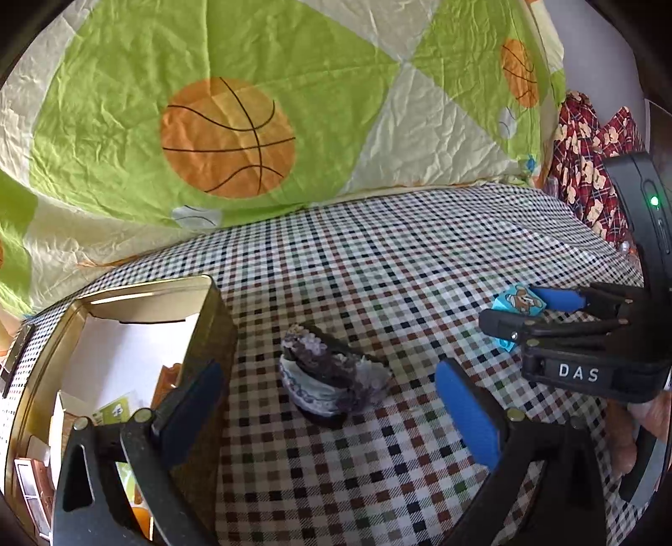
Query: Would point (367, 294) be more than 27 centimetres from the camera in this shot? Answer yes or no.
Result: No
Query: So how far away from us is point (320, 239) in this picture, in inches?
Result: 11.3 inches
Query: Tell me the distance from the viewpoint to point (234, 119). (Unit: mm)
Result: 226 millimetres
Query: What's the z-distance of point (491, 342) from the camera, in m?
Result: 0.162 metres
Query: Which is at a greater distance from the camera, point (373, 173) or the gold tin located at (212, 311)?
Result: Point (373, 173)
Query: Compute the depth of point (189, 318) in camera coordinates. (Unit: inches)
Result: 7.7 inches
